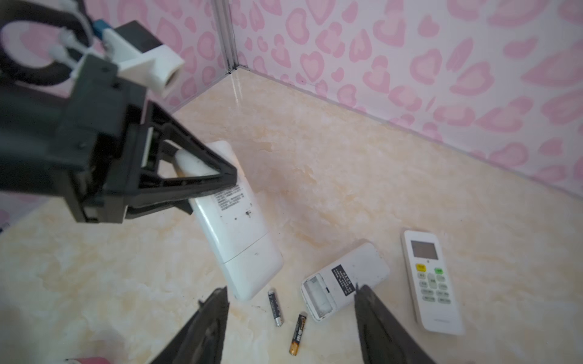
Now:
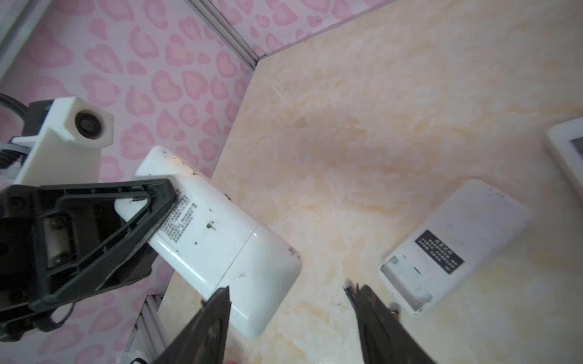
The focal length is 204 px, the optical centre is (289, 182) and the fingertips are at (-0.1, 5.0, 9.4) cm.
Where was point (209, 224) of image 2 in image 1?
[248, 212]
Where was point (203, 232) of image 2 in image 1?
[242, 214]
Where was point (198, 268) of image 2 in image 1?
[230, 236]
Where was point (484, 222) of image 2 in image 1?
[370, 269]
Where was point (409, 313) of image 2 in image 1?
[314, 319]
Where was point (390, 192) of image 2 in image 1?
[321, 232]
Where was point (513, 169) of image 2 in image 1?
[385, 245]
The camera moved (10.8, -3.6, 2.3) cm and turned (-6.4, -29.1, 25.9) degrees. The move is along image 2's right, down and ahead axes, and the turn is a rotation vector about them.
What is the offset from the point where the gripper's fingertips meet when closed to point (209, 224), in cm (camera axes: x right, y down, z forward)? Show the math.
In image 1: (248, 212)
Lens distortion: small
Without the rotation = (248, 212) rotated by (6.4, 29.1, -25.9) degrees = (363, 181)
Shift in x = 363 - 209 = 154 px
Pixels from centre = 363 - 289 = 74 px
Depth = (focal length × move right - pixels from centre × move ahead) / shift = (204 × 10.8 - 74 × 2.3) / 154 = (2203.2 - 170.2) / 154 = 2033 / 154 = 13.2 cm
Right of the camera ≈ -5.2 cm
Down from the camera ≈ 2.5 cm
From the fingertips = (right, down, depth) - fingertips = (-5.2, 2.5, 13.2) - (-0.1, 5.0, 9.4) = (-5.1, -2.5, 3.8) cm
Between the fingers? no
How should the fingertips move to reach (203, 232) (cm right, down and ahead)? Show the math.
In image 1: (242, 214)
Lens distortion: small
Without the rotation = (242, 214) rotated by (6.4, 29.1, -25.9) degrees = (359, 186)
Shift in x = 359 - 203 = 156 px
Pixels from centre = 359 - 289 = 70 px
Depth = (focal length × move right - pixels from centre × move ahead) / shift = (204 × 10.8 - 70 × 2.3) / 156 = (2203.2 - 161) / 156 = 2042.2 / 156 = 13.1 cm
Right of the camera ≈ -5.5 cm
Down from the camera ≈ 3.0 cm
From the fingertips = (right, down, depth) - fingertips = (-5.5, 3.0, 13.1) - (-0.1, 5.0, 9.4) = (-5.4, -2.0, 3.7) cm
Between the fingers? no
